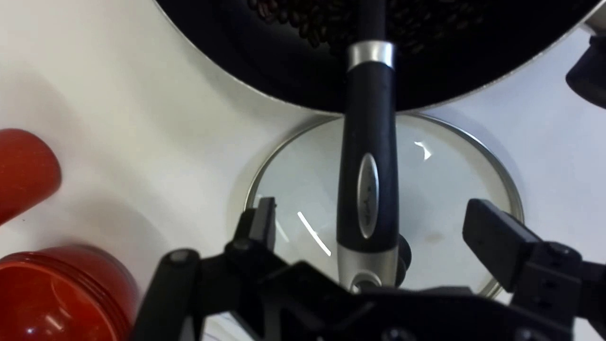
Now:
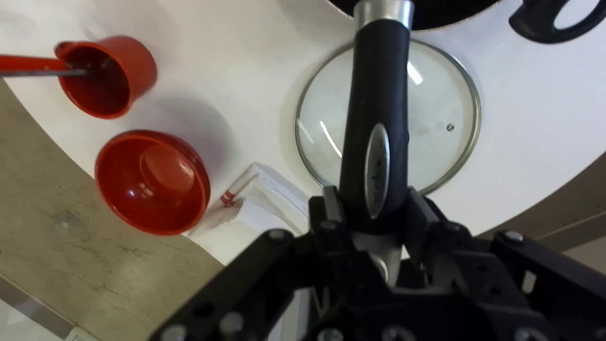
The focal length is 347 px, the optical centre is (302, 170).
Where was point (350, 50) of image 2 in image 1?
[313, 128]
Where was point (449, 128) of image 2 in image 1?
hidden
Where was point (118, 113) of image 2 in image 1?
out of view
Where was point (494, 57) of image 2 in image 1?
[533, 129]
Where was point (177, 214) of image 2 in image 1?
out of view
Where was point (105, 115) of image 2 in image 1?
out of view
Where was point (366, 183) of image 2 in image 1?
moved
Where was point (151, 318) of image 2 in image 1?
out of view
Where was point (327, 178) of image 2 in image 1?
hidden
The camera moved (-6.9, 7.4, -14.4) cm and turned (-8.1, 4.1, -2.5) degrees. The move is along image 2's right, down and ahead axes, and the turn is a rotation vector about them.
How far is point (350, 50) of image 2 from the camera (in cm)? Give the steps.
Match in image 1: (313, 128)
Lens distortion: small
Corrected for the turn = (313, 128) rotated by (8.1, -4.1, 2.5) degrees = (291, 77)
Disparity in x = 291 - 350 = -59 px
Pixels from centre = 291 - 302 = -11 px
Depth = (focal length · move right - pixels from centre · move ahead) / disparity = (347 · (-6.9) - (-11) · (-14.4)) / (-59) = (-2394.3 - 158.4) / (-59) = -2552.7 / (-59) = 43.3 cm
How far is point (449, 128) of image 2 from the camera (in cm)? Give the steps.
Match in image 1: hidden, so can't triangulate
Estimated depth ≈ 47.0 cm
